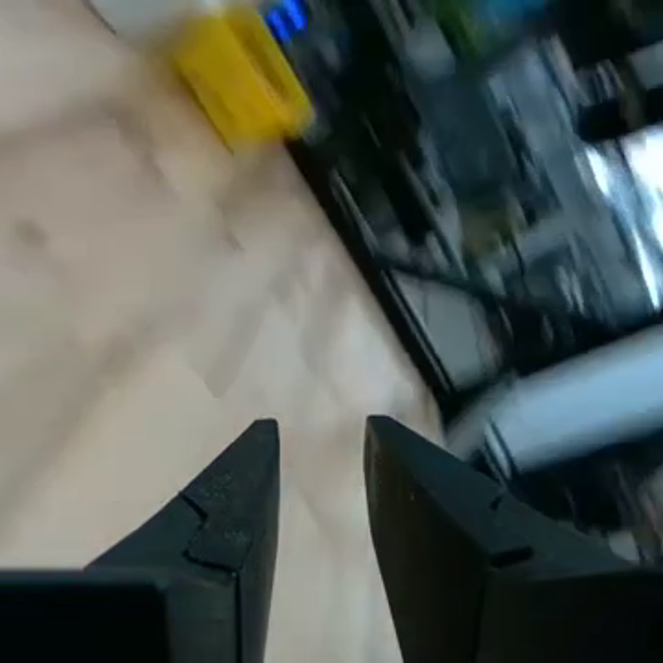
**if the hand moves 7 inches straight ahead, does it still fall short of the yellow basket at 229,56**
yes

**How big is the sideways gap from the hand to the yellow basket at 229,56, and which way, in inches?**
1.7 inches to the left

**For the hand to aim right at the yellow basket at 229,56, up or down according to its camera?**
up

